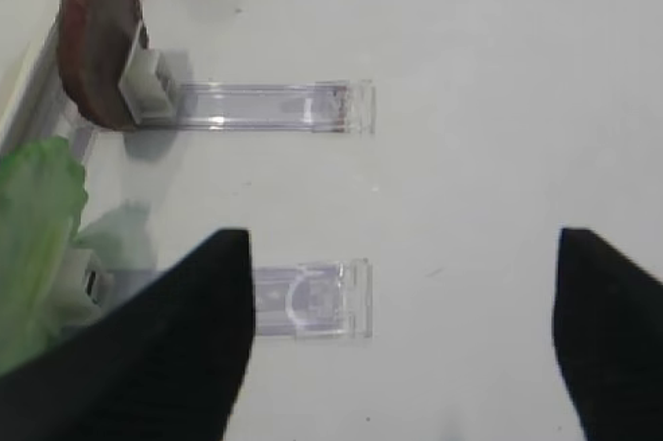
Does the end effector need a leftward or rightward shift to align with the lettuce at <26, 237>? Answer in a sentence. To line up with the lettuce at <26, 237>, the gripper must shift left.
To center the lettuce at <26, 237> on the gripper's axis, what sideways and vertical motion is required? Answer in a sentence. The alignment correction needed for the lettuce at <26, 237> in the gripper's own frame is 154 millimetres left and 70 millimetres down.
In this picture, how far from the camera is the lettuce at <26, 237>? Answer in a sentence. The lettuce at <26, 237> sits 270 millimetres from the camera.
